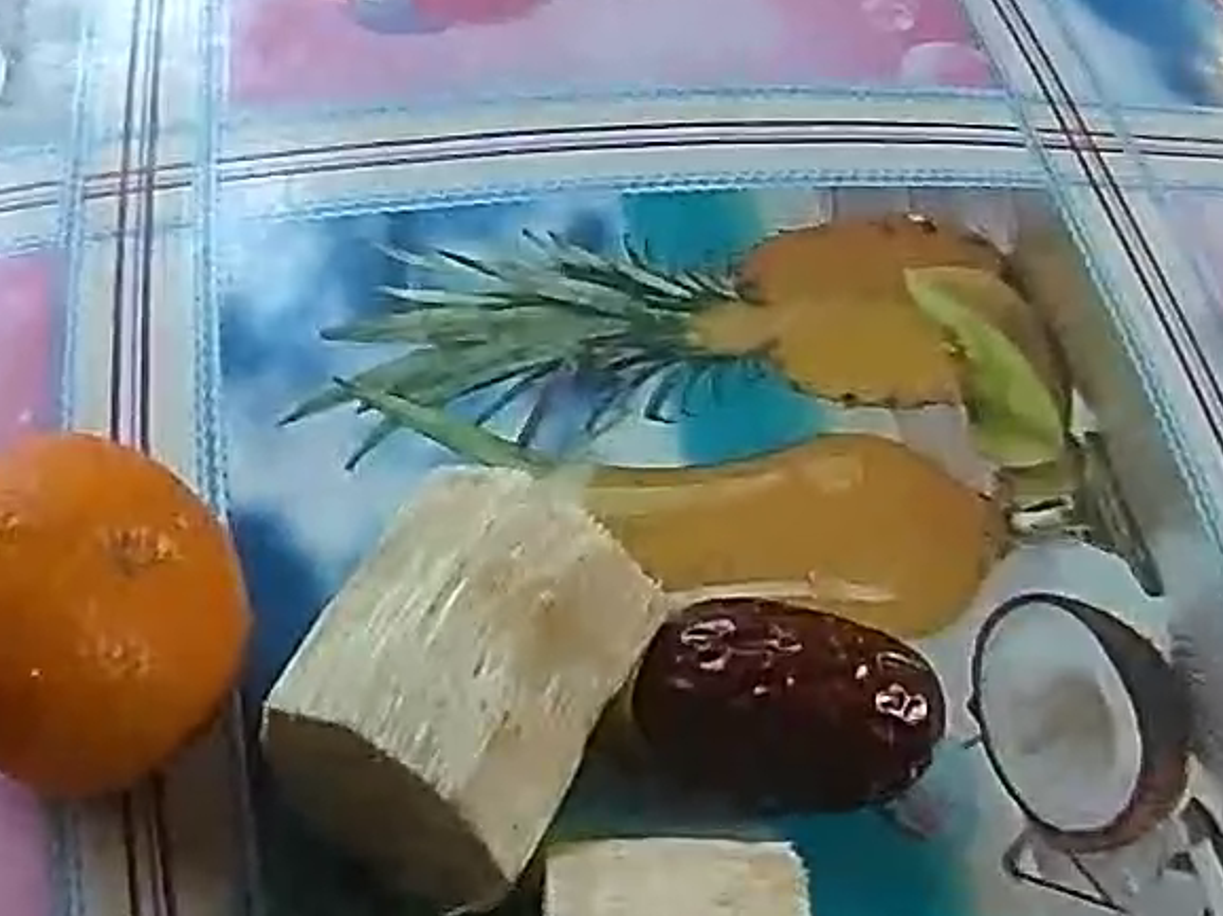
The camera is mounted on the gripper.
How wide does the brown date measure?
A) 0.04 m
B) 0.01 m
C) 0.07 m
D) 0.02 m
D
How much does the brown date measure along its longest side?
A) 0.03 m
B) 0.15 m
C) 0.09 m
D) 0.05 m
A
